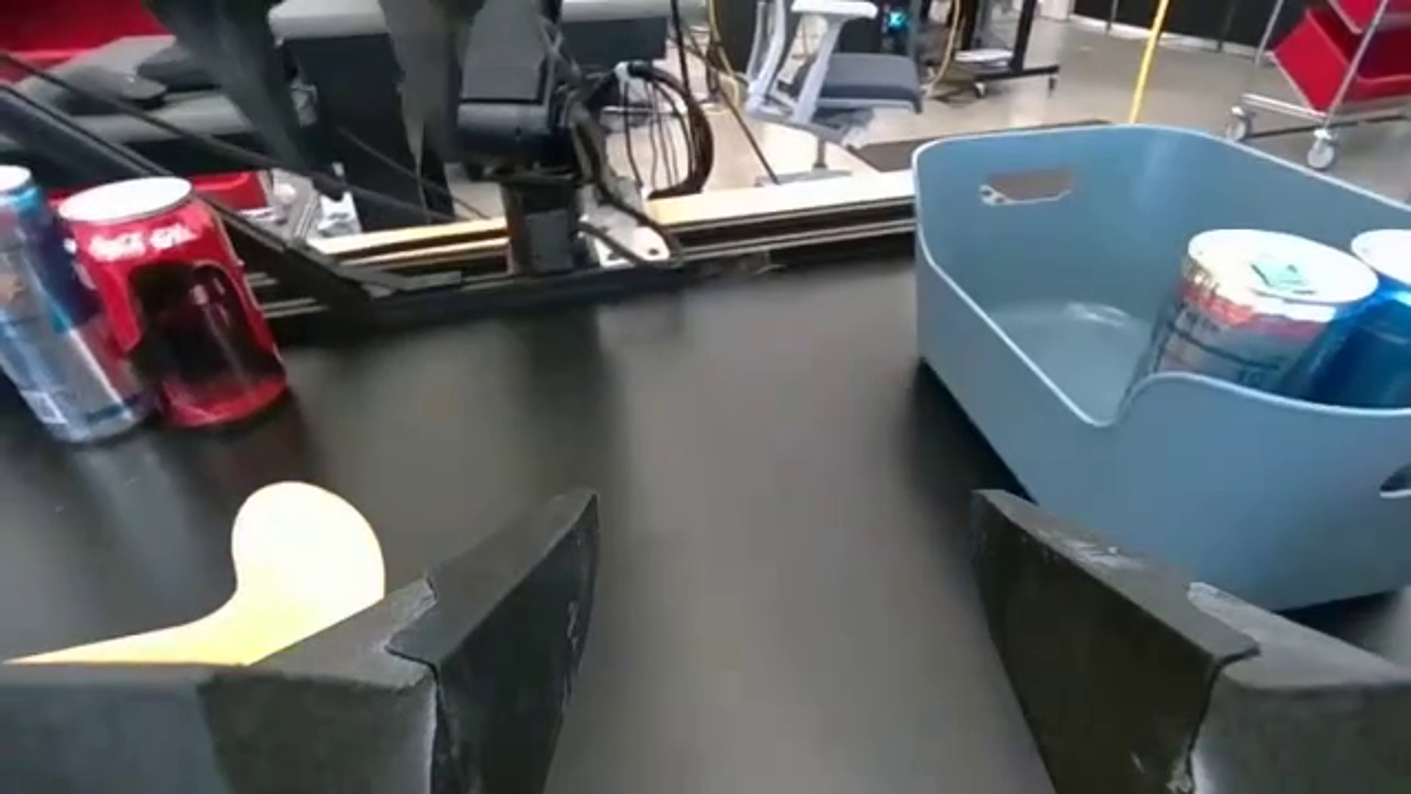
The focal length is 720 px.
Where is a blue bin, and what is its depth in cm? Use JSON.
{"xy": [1237, 481], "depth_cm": 23.1}
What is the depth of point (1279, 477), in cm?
22.4
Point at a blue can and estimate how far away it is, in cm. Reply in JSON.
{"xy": [1370, 373], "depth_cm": 23.3}
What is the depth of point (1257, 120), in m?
3.458
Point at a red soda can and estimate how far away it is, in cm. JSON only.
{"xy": [159, 263], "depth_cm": 34.5}
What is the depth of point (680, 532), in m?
0.333
